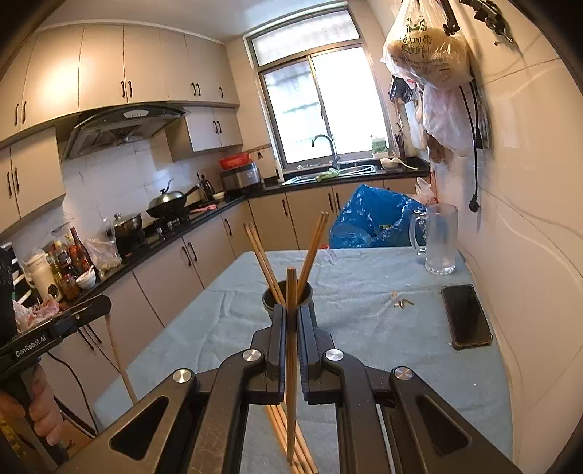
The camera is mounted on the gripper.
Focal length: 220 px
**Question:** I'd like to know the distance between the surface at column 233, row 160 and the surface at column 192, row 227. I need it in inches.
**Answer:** roughly 39.9 inches

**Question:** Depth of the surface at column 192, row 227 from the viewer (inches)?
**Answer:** roughly 51.4 inches

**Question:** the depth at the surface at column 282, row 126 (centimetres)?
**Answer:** roughly 207.8 centimetres

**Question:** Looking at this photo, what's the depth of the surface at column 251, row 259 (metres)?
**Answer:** roughly 0.742 metres

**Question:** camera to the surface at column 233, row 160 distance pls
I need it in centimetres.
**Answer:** roughly 200.4 centimetres

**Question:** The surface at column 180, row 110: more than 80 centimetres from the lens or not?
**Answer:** yes

